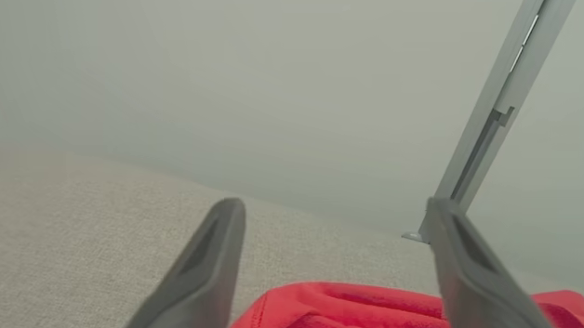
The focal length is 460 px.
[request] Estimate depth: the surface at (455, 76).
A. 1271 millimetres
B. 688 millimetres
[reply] B
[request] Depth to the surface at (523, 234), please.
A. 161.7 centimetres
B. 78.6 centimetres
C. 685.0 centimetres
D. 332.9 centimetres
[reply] B
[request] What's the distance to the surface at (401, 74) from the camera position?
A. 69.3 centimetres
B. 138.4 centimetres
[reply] A
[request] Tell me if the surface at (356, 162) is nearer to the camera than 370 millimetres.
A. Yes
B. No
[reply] B
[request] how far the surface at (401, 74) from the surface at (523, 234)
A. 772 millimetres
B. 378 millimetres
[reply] B
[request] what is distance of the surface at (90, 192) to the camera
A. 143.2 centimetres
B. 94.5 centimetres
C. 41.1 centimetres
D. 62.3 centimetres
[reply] C
